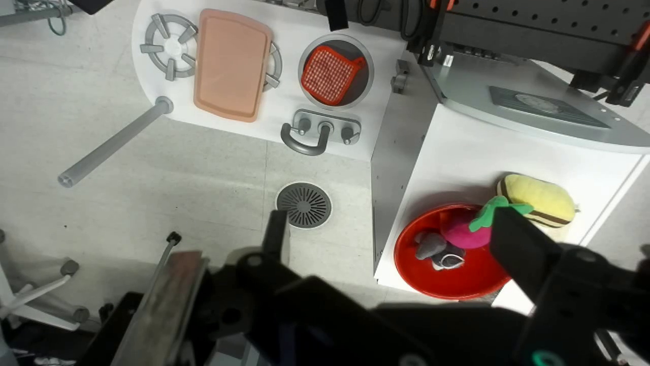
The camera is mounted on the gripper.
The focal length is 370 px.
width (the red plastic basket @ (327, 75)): 0.107 metres
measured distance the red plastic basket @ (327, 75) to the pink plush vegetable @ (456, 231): 0.510 metres
